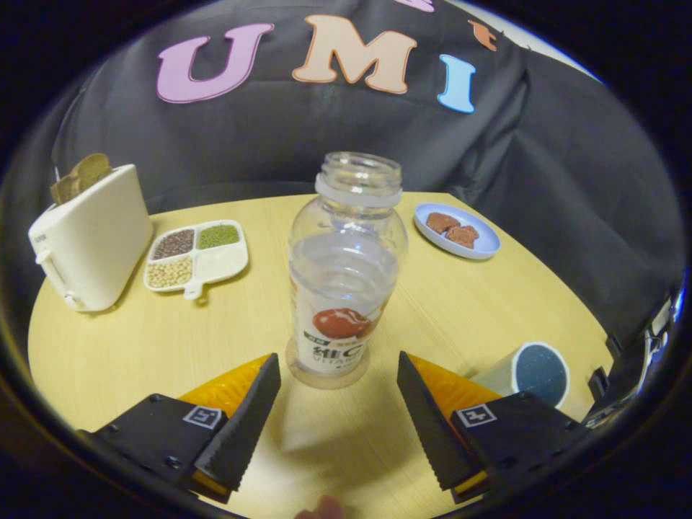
Seen from the camera, which is farther off, point (515, 234) or point (447, 175)? Format: JSON
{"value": "point (515, 234)"}
Are the camera and point (440, 135) separated by more than 40 centimetres? Format: JSON
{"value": true}
Work out how far point (454, 158) is from the camera's viewpoint. Measure in centimetres. Format: JSON
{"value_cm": 70.4}
